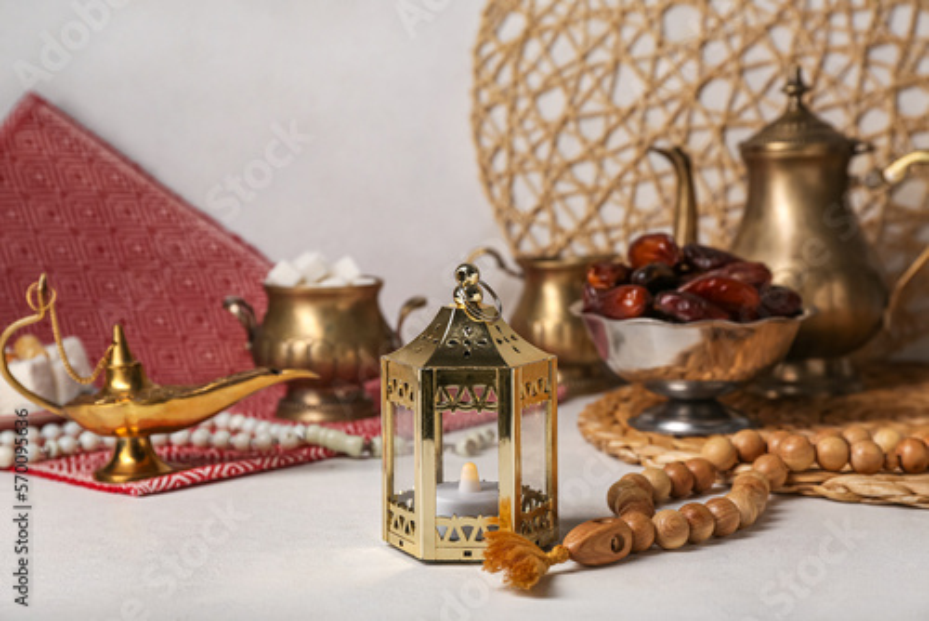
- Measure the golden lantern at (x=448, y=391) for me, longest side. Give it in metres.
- Around 0.151 m.
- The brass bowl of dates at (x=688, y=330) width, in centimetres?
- Around 13.3 cm.
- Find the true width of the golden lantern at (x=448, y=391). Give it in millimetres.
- Around 87 mm.
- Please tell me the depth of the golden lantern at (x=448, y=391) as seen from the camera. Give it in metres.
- Around 0.867 m.
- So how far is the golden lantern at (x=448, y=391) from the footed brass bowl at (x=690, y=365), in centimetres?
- Around 24.8 cm.
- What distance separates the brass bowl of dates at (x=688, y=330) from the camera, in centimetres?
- Around 105.0 cm.
